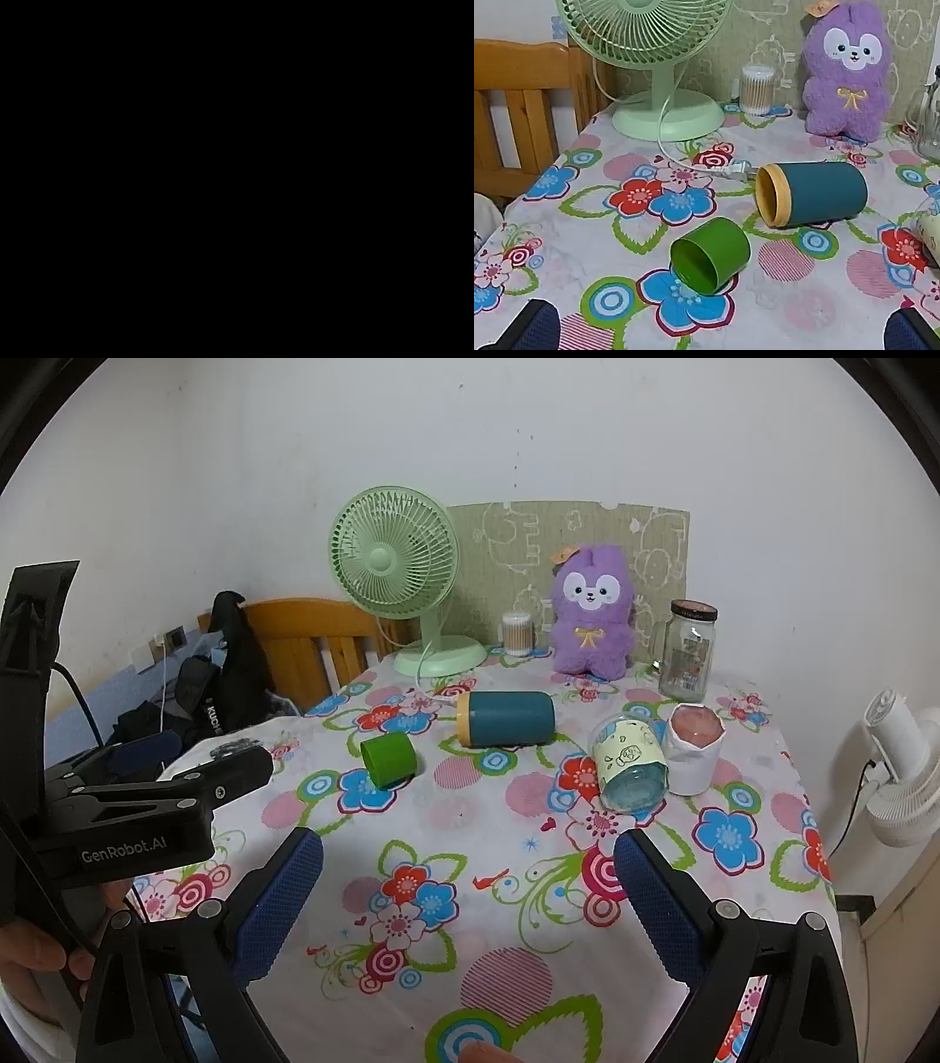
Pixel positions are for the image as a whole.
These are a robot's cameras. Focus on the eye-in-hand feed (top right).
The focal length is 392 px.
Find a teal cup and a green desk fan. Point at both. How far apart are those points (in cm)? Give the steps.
Teal cup: at (812, 194), depth ~ 37.8 cm
Green desk fan: at (646, 16), depth ~ 41.2 cm
Gap across the image ~ 26.9 cm
Depth gap = 41.2 - 37.8 = 3.4 cm
Straight-line distance = sqrt(gap across the image**2 + depth gap**2) = sqrt(26.9**2 + 3.4**2) = 27.1 cm
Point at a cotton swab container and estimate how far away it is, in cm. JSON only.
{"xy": [757, 89], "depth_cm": 61.7}
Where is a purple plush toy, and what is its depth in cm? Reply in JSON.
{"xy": [850, 69], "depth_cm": 53.3}
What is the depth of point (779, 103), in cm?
67.5
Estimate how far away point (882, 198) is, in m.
0.454
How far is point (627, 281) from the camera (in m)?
0.330
